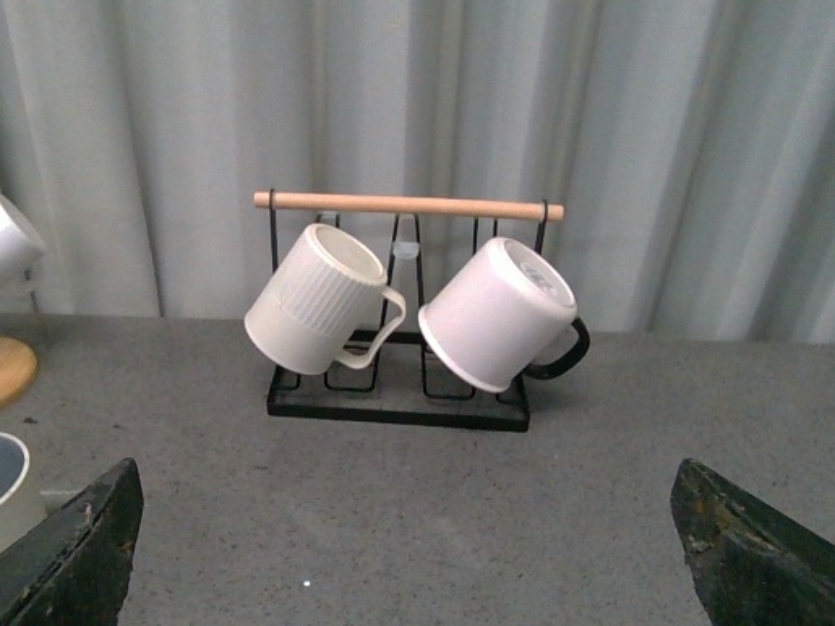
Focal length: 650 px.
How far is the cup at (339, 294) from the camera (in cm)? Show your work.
Physical span ≈ 11.4 cm
Endpoints: (288, 369), (370, 250)
Apparent span = √((370 − 288)² + (369 − 250)²) = 145 px
Depth = focal length × physical span / apparent span = 650 × 11.4 / 145 = 51.1 cm
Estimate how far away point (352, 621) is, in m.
0.39
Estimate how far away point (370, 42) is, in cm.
56.5
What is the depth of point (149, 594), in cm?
40.5
